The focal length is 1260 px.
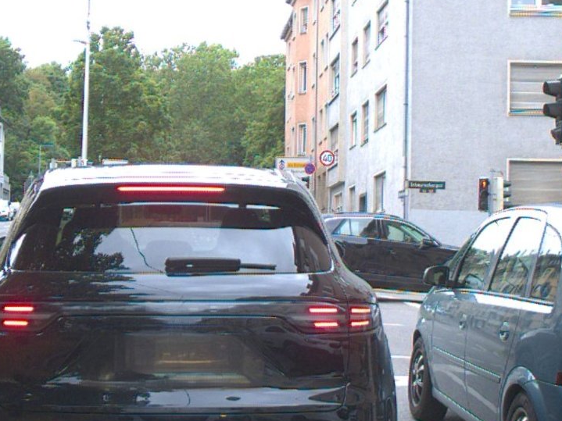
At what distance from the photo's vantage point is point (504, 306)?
7.54 m

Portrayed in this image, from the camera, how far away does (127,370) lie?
486cm

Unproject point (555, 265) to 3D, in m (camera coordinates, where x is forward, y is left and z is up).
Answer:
(6.53, -1.39, -0.27)

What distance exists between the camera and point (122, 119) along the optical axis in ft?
212

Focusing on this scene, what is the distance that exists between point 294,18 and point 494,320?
200 feet

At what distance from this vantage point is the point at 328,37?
191 ft

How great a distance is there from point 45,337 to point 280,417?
959mm

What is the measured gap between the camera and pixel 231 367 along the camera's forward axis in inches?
193

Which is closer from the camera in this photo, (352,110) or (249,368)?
(249,368)

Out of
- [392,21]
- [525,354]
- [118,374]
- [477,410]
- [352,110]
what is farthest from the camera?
[352,110]

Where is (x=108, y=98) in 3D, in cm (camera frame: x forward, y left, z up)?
(6080, 838, 522)

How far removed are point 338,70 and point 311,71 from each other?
9839mm

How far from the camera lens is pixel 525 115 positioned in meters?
36.9

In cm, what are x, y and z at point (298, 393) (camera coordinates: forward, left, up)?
(499, -7, -69)

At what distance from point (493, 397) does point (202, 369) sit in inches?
137

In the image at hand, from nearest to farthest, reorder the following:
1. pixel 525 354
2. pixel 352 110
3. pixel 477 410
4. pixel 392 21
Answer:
pixel 525 354 → pixel 477 410 → pixel 392 21 → pixel 352 110

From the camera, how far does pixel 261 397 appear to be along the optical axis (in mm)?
4961

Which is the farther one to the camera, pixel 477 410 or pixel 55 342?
pixel 477 410

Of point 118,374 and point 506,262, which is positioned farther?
point 506,262

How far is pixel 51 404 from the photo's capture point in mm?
4901

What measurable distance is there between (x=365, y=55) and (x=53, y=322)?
138 feet

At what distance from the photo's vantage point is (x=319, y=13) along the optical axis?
60.9 m

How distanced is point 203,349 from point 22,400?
2.43 ft
